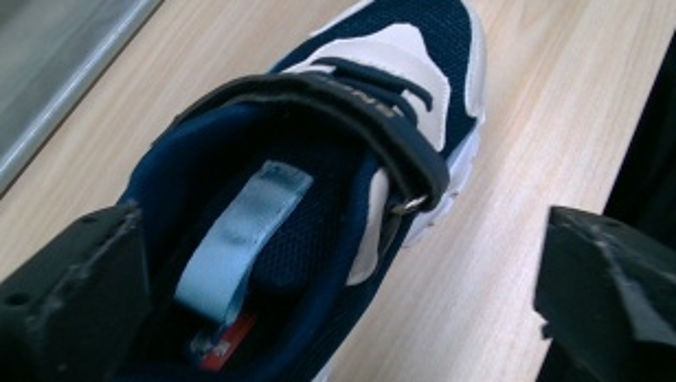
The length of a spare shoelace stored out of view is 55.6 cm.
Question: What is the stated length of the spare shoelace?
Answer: 55.6 cm

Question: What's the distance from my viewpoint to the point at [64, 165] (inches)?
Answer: 8.6

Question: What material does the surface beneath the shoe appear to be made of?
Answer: Wood or wood laminate

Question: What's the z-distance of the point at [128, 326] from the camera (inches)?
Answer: 3.1

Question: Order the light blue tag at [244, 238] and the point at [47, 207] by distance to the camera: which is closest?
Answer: light blue tag at [244, 238]

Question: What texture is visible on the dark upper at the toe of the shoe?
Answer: A woven mesh texture

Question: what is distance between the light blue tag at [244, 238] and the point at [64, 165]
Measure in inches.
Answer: 5.8

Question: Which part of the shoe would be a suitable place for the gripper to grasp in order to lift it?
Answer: The light blue fabric loop

